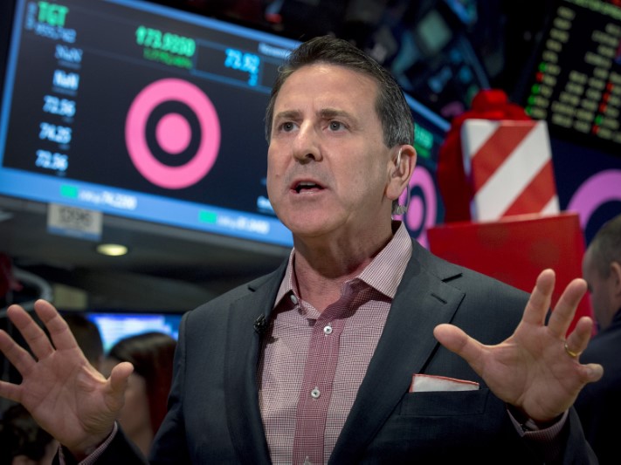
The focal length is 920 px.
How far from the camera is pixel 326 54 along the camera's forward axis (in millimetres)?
2242

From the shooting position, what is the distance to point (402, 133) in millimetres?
2294

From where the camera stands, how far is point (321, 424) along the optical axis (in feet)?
6.14

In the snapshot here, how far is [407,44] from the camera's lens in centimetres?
518

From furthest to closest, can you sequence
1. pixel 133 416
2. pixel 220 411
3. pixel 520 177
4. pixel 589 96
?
1. pixel 589 96
2. pixel 133 416
3. pixel 520 177
4. pixel 220 411

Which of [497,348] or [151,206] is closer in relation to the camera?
[497,348]

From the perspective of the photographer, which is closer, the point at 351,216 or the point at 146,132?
the point at 351,216

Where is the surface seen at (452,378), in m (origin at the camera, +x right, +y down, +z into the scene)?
(0.29, 0.30, 1.85)

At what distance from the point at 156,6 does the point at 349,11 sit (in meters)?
1.37

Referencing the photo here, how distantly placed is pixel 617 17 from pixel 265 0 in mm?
2161

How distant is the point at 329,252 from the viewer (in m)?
2.14

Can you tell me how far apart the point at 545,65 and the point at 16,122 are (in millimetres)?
3082

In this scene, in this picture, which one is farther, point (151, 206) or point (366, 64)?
point (151, 206)

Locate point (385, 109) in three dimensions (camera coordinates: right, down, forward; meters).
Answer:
(0.18, -0.30, 2.23)

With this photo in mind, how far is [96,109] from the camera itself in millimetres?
3618

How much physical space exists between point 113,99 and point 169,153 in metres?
0.31

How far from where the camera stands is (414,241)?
221cm

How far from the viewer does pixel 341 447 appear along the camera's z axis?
5.81 ft

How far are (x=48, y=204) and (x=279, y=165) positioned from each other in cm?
164

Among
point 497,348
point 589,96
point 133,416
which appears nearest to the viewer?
point 497,348

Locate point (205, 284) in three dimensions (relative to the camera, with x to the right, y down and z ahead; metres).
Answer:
(-0.51, 0.26, 4.51)

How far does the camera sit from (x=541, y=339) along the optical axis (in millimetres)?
1648

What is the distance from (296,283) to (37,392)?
63cm
